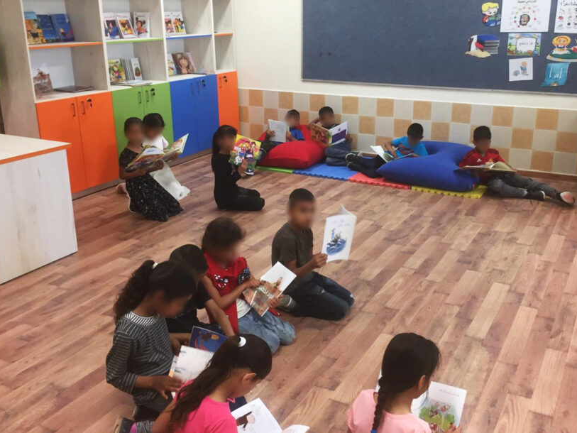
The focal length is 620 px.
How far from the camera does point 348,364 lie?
3124 mm

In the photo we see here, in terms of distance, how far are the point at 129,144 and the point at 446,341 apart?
3299 millimetres

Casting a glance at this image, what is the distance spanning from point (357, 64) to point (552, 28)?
2.06m

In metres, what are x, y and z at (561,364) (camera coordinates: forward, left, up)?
(3.09, -1.38, -0.75)

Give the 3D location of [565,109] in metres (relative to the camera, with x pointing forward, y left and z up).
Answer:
(6.06, -2.74, 1.06)

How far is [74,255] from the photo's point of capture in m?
4.51

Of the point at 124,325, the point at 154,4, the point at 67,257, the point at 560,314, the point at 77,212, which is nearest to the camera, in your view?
the point at 124,325

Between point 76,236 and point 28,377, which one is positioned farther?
point 76,236

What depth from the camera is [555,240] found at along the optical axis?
15.5 ft

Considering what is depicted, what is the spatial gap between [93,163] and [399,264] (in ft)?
10.3

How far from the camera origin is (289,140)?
7004 mm

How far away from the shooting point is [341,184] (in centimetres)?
630

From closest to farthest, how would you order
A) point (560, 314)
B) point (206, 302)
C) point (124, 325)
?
1. point (124, 325)
2. point (206, 302)
3. point (560, 314)

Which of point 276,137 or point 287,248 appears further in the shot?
point 276,137

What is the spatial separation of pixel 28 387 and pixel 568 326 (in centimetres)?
285

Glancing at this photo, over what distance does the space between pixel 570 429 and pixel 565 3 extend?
15.2 ft

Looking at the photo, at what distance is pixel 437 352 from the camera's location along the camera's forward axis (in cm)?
192

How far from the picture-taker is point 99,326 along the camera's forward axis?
11.5 feet

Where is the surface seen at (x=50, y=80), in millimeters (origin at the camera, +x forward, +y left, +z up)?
(5840, 2196, 1256)

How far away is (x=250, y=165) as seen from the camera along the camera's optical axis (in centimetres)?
551

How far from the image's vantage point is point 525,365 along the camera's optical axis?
122 inches

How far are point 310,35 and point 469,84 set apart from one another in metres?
1.92

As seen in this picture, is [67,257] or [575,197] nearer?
[67,257]
